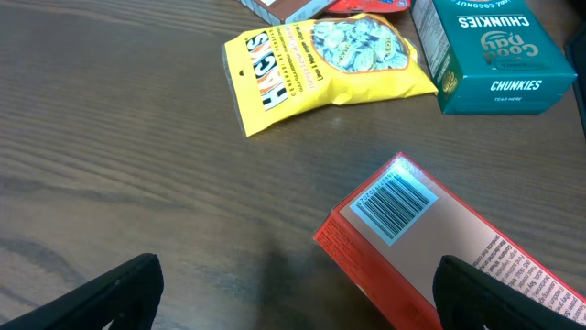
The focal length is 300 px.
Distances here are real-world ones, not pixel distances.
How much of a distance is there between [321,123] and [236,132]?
69 mm

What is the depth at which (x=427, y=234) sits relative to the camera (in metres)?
0.15

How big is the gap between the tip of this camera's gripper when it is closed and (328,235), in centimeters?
7.3

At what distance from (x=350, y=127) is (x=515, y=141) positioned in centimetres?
12.9

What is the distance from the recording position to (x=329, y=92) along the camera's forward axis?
0.23 meters

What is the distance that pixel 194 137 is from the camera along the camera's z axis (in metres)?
0.24

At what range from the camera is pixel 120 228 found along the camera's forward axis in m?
0.20

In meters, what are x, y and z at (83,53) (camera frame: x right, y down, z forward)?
(-0.211, -0.111, 0.293)

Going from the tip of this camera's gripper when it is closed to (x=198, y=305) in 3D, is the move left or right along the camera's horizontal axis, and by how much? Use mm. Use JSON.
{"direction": "left", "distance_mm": 56}

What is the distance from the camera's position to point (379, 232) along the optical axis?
0.15 m

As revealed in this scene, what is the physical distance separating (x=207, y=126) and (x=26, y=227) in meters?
0.14

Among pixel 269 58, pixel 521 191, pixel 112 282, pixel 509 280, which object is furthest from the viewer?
pixel 269 58

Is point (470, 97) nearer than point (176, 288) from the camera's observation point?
No

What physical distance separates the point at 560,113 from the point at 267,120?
241 mm

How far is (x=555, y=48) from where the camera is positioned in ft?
0.72

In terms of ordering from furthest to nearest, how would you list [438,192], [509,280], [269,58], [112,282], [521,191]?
1. [269,58]
2. [521,191]
3. [438,192]
4. [509,280]
5. [112,282]

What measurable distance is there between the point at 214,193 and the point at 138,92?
0.427 ft

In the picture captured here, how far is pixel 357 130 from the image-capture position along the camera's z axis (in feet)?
0.78

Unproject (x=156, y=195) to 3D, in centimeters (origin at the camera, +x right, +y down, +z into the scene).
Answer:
(-9.9, 2.2, 21.1)

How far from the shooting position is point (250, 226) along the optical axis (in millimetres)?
198

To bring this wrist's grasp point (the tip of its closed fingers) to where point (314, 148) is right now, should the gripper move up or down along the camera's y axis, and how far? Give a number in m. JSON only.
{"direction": "up", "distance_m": 0.046}

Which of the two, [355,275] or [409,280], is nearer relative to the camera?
[409,280]

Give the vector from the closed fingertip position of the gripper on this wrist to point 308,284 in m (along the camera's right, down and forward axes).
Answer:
(0.008, 0.038, 0.083)

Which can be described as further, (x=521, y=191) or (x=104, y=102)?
(x=104, y=102)

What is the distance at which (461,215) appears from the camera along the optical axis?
155 mm

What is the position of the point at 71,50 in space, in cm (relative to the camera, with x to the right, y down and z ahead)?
(-22.4, -11.5, 29.5)
